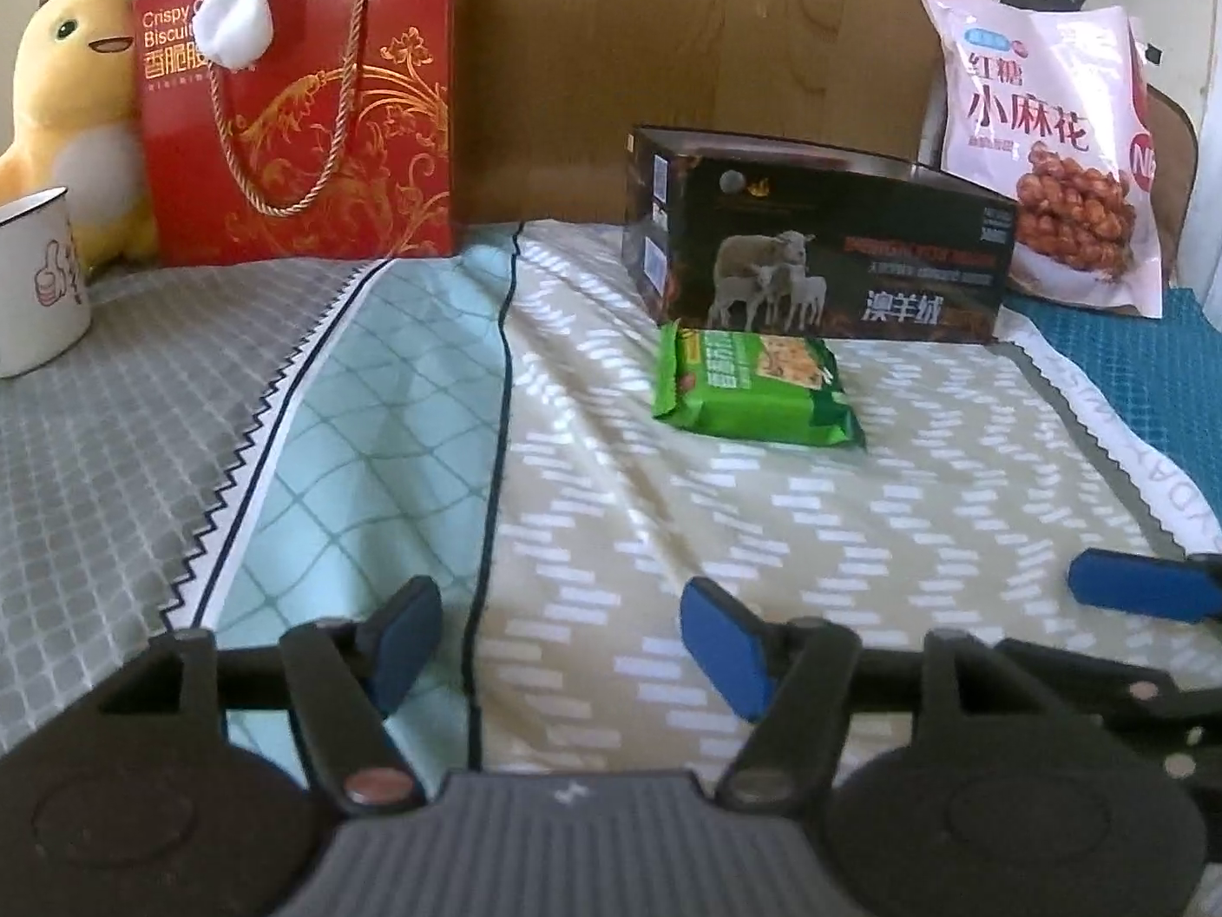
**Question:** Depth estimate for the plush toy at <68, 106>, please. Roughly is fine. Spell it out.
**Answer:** Twenty-seven centimetres.

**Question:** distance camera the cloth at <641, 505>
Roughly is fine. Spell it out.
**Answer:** Nineteen centimetres.

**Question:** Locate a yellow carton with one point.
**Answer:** No yellow carton in view.

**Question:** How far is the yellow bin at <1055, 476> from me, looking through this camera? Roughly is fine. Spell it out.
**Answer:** Not in the image.

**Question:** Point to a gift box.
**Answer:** <303, 106>

